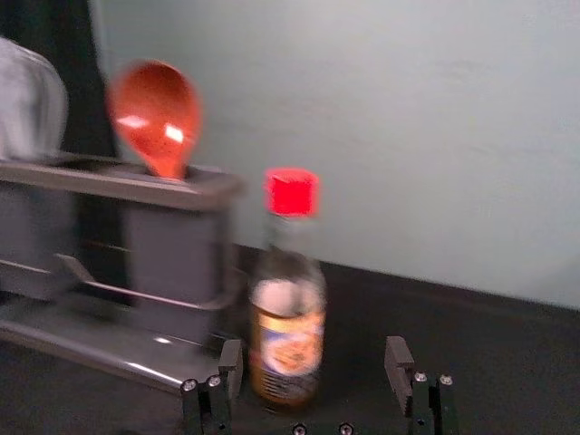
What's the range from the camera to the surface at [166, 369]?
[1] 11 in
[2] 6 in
[1] 11 in
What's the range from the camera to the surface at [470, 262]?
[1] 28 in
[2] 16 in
[1] 28 in
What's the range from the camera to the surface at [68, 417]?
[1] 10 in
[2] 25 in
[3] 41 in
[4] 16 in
[1] 10 in
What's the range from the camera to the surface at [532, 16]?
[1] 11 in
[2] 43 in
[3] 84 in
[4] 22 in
[4] 22 in
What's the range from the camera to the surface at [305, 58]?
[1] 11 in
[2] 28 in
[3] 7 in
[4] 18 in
[2] 28 in
